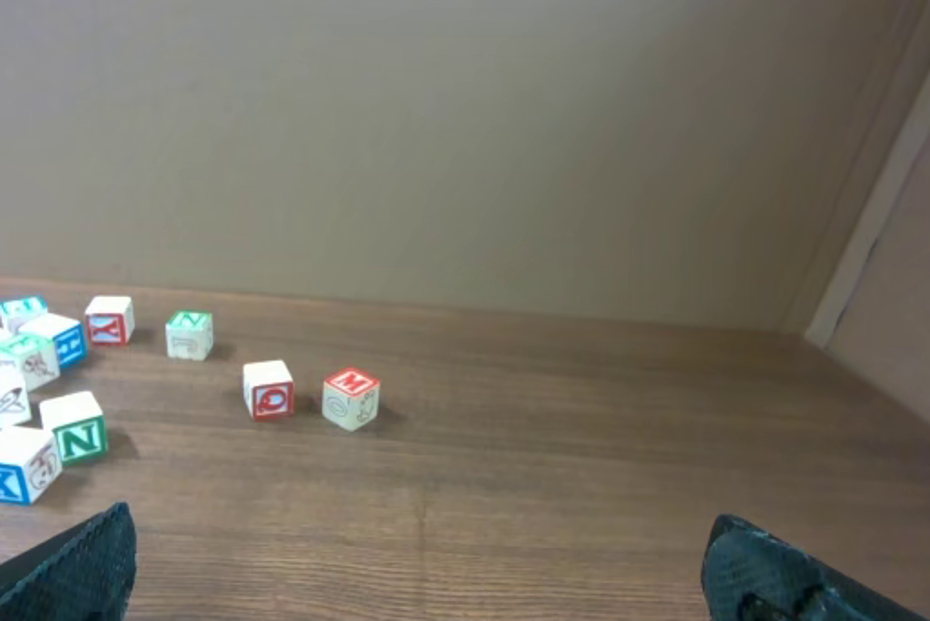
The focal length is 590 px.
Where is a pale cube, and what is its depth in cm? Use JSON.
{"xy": [15, 461], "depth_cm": 31.8}
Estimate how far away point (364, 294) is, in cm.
63.4
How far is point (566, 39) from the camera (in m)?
0.537
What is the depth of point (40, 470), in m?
0.332
